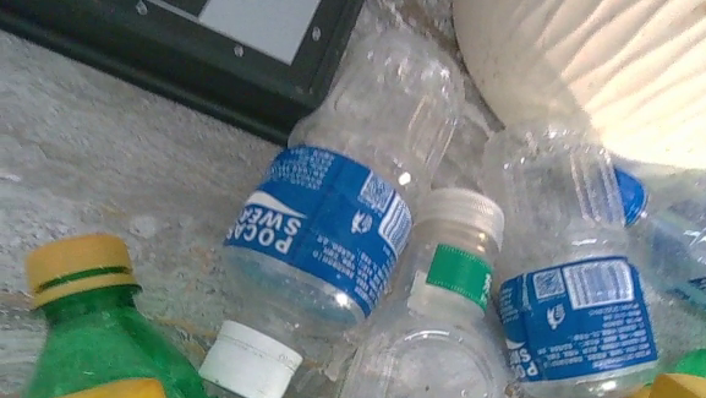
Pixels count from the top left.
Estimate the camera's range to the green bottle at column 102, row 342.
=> 14 centimeters
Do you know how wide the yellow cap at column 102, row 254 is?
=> 2 centimeters
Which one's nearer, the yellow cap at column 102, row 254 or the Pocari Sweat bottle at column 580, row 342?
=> the yellow cap
